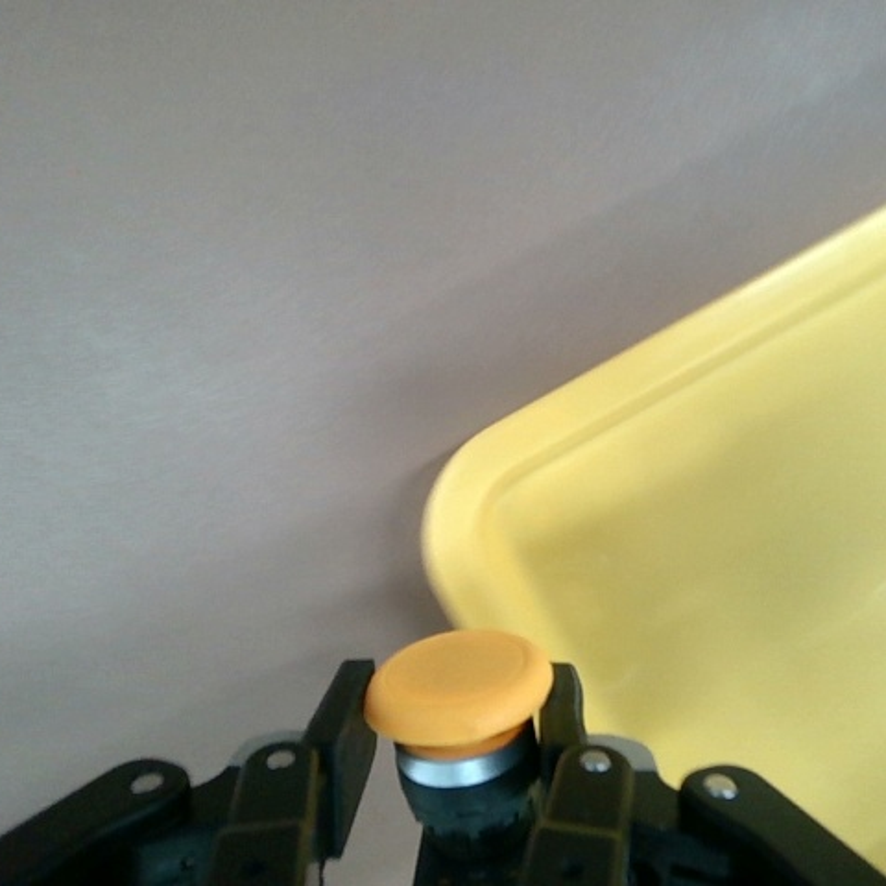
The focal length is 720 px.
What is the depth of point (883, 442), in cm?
25.5
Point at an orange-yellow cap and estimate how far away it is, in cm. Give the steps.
Location: (456, 693)
Edge pixels: (366, 694), (547, 694)
Size in pixels = 547 - 366 = 181 px
Real size ≈ 3.5 cm
Distance = focal length * real size / size in pixels = 720 * 3.5 / 181 = 13.9 cm
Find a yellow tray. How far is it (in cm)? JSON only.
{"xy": [796, 526], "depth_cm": 25.4}
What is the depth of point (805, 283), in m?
0.22
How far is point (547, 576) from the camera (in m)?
0.24
